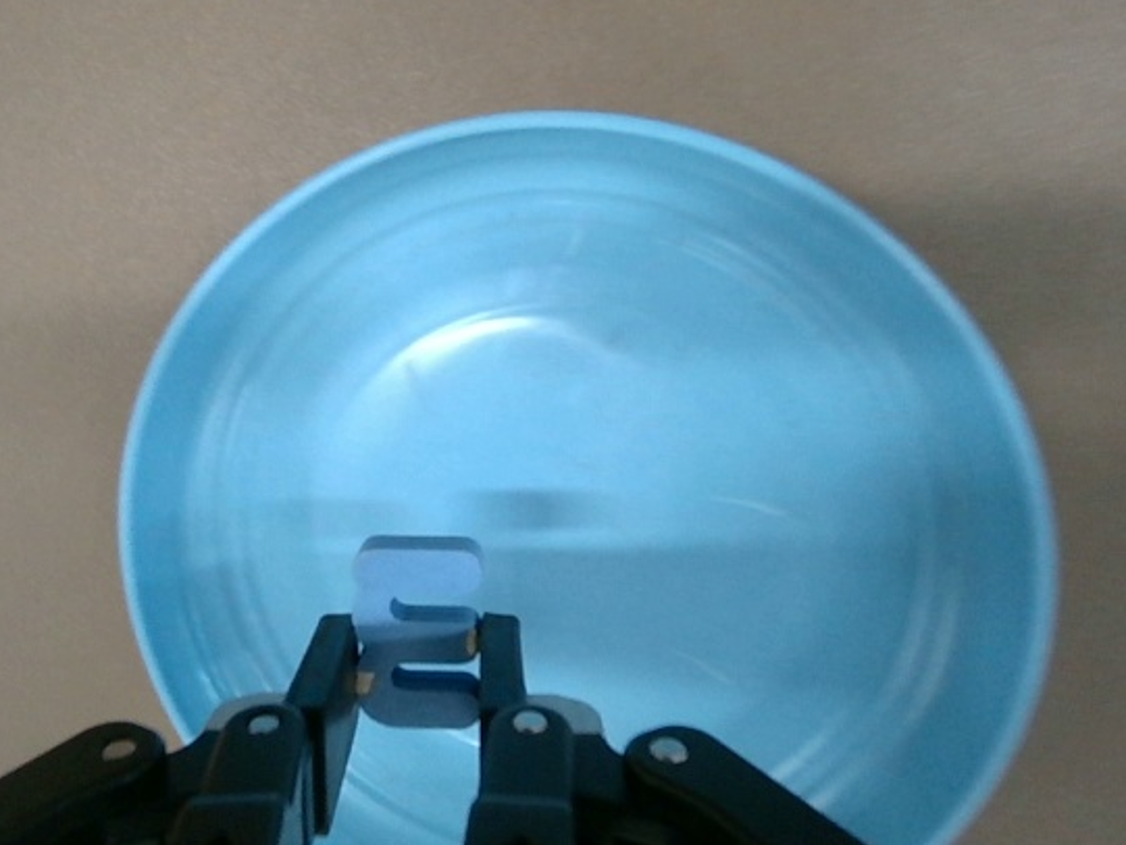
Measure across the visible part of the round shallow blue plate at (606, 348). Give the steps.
Real size: about 18.8 cm
Edges: (145, 378), (1054, 545)
Size in pixels = sqrt((1054 - 145)^2 + (545 - 378)^2) = 924 px
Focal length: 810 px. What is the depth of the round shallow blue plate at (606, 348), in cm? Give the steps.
Distance from the camera = focal length * real size / size in pixels = 810 * 18.8 / 924 = 16.5 cm
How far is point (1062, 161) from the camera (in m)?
0.162
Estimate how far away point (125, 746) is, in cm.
11.0
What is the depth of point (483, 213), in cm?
17.7
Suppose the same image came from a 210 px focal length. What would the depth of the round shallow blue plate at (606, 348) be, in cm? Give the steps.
Distance from the camera = focal length * real size / size in pixels = 210 * 18.8 / 924 = 4.3 cm
